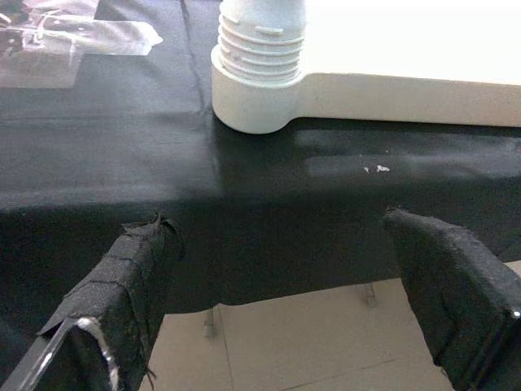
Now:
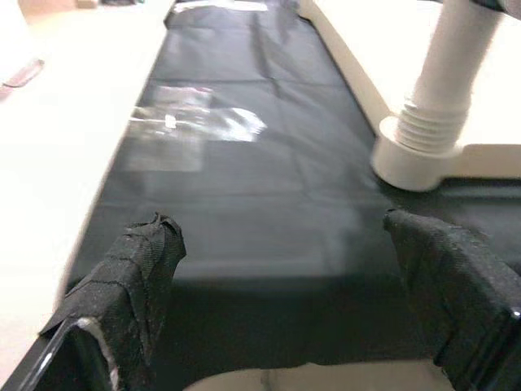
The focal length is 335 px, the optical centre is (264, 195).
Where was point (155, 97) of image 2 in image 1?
[23, 1]
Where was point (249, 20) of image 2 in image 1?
out of view
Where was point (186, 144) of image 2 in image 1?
[58, 58]
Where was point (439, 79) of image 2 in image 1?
out of view
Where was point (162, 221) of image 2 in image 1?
on the gripper
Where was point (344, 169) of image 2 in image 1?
hidden
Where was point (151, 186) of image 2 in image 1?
[4, 106]
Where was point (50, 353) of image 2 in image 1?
on the gripper
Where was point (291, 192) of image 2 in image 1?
[179, 111]
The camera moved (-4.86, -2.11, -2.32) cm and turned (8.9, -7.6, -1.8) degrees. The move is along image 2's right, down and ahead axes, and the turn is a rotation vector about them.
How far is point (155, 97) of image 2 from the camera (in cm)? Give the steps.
Match in image 1: (23, 1)
Lens distortion: small
Without the rotation = (23, 1) rotated by (-8.9, 7.6, 1.8) degrees = (103, 71)
Disparity in x = 103 − 155 = -52 px
Pixels from centre = 103 − 264 = -161 px
Depth = (focal length × move right − pixels from centre × move ahead) ÷ disparity = (335 × (-4.86) − (-161) × (-2.32)) ÷ (-52) = (-1628.1 − 373.52) ÷ (-52) = -2001.62 ÷ (-52) = 38.5 cm
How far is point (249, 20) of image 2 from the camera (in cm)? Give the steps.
Match in image 1: out of view, so can't triangulate
Depth by eye ≈ 61.9 cm
